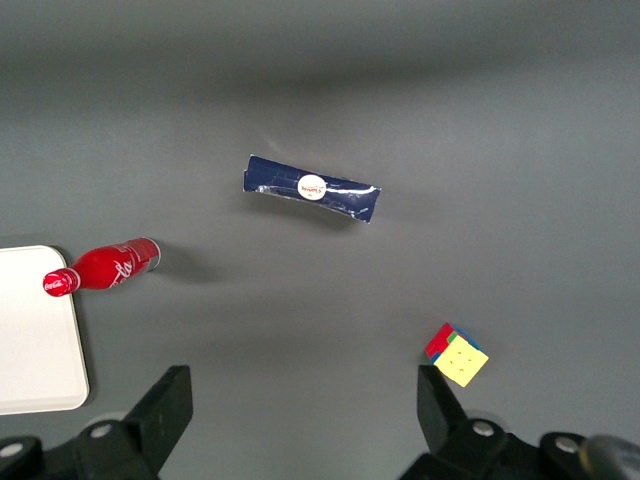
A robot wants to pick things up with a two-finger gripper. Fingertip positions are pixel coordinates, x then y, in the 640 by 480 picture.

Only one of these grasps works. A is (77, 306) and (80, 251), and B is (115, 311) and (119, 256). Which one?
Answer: A

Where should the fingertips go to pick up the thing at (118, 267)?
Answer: [[71, 255], [88, 296]]

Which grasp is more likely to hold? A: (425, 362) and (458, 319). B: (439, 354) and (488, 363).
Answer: A

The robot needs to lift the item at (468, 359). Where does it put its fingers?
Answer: [[435, 369], [470, 329]]

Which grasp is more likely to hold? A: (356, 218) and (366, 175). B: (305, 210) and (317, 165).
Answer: B

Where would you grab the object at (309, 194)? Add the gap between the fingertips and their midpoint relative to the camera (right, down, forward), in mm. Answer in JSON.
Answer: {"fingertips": [[306, 210], [317, 165]], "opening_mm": 56, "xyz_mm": [-15, -64, 470]}

